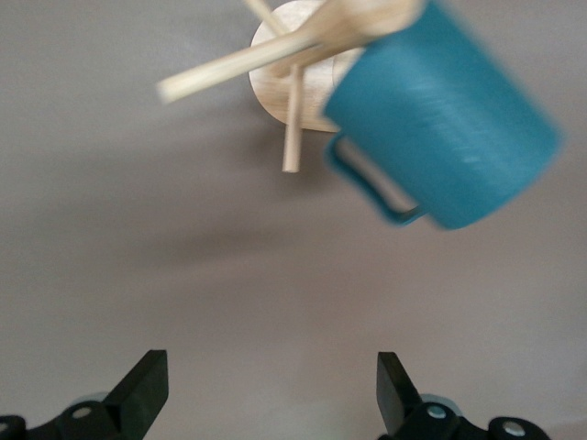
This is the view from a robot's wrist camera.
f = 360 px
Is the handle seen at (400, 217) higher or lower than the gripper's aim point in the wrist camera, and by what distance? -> In the wrist camera image, the vertical offset of the handle seen at (400, 217) from the gripper's pointing line is 2.3 inches up.
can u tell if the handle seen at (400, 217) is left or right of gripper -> Relative to the gripper, the handle seen at (400, 217) is on the right.
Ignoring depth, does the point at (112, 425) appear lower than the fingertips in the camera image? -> Yes.
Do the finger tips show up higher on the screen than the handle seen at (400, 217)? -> No.
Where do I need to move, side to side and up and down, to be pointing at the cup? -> Lining up the fingers on the cup means moving them 2.7 inches to the right and 4.6 inches up.
